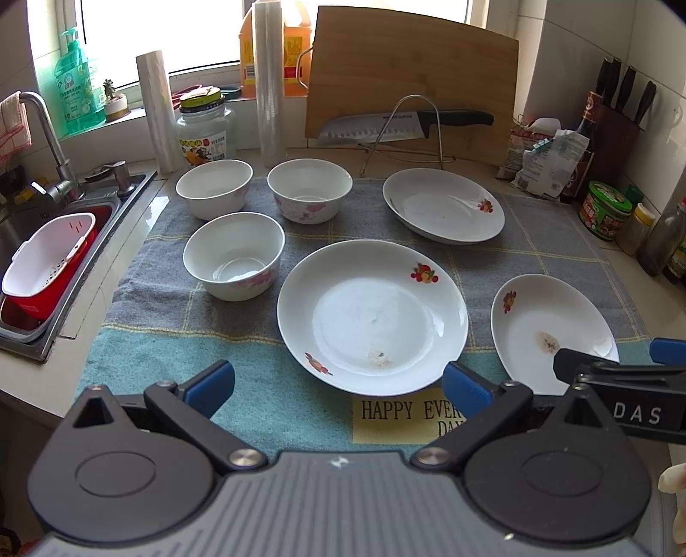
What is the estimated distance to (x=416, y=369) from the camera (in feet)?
0.90

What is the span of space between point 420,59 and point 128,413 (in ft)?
1.85

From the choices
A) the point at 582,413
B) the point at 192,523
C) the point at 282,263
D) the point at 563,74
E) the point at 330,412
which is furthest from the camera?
the point at 563,74

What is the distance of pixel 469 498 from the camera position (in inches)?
1.81

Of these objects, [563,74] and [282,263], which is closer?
[282,263]

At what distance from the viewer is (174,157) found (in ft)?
1.69

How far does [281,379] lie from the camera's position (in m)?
0.28

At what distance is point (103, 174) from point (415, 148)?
0.62 metres

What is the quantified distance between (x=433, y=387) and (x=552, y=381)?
13.6 cm

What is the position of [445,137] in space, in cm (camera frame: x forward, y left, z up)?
(46.9, -17.3, 24.8)

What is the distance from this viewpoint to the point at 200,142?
0.45 metres

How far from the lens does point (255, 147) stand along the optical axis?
580 millimetres

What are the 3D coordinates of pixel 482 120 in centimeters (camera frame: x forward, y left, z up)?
(43.2, -23.0, 27.1)

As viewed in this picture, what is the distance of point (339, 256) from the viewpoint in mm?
346

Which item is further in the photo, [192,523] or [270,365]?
[270,365]

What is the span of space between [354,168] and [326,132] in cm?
8.4

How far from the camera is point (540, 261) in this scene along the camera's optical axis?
396 mm

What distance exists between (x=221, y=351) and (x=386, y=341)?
15.9cm

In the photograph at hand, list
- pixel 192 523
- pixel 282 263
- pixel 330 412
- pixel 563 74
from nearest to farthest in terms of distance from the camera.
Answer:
1. pixel 192 523
2. pixel 330 412
3. pixel 282 263
4. pixel 563 74

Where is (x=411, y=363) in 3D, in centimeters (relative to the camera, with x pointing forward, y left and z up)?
(28.7, -6.6, -7.1)

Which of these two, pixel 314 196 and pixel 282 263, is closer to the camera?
pixel 282 263

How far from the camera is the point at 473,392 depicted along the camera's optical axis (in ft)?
0.36

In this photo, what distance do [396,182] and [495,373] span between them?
30.4cm
